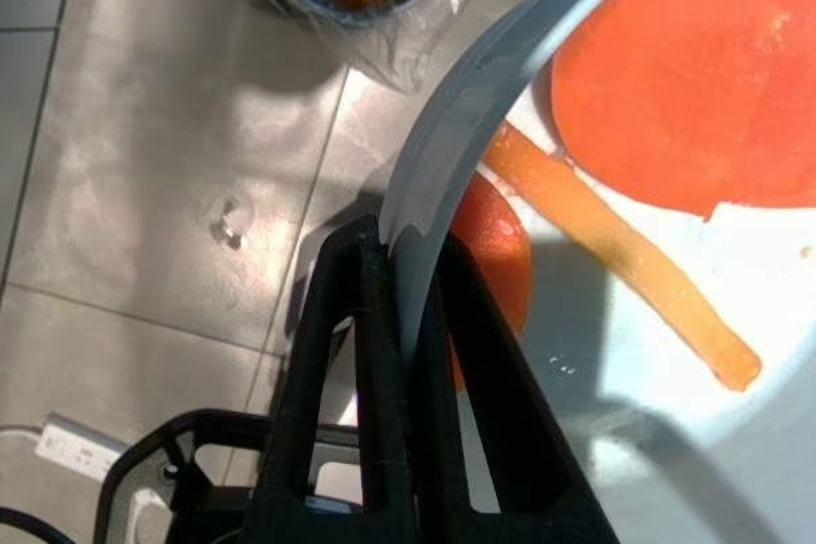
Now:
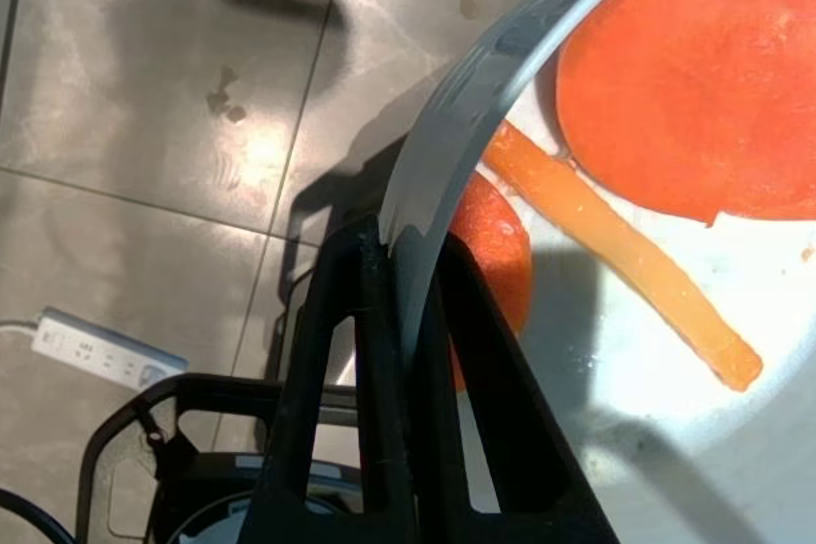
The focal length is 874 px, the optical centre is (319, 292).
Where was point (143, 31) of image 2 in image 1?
[152, 165]
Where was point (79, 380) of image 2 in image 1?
[78, 483]
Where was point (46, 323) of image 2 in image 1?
[49, 429]
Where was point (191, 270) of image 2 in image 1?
[188, 382]
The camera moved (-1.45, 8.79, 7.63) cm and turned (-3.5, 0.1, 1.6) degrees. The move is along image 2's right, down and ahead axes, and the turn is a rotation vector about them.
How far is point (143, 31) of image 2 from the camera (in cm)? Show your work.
Match in image 1: (152, 165)
Lens distortion: small
Without the rotation = (152, 165) rotated by (3.5, -0.1, -1.6) degrees = (144, 115)
Shift in y = 115 − 31 = 84 px
Pixels from centre = 115 − 292 = -177 px
Depth = (focal length × move down − pixels from centre × move ahead) ÷ shift = (874 × 8.79 − (-177) × 7.63) ÷ 84 = (7682.46 − (-1350.51)) ÷ 84 = 9032.97 ÷ 84 = 107.5 cm
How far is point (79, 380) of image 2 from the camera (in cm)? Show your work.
Match in image 1: (78, 483)
Lens distortion: small
Without the rotation = (78, 483) rotated by (3.5, -0.1, -1.6) degrees = (84, 434)
Shift in y = 434 − 380 = 54 px
Pixels from centre = 434 − 292 = 142 px
Depth = (focal length × move down − pixels from centre × move ahead) ÷ shift = (874 × 8.79 − 142 × 7.63) ÷ 54 = (7682.46 − 1083.46) ÷ 54 = 6599 ÷ 54 = 122.2 cm
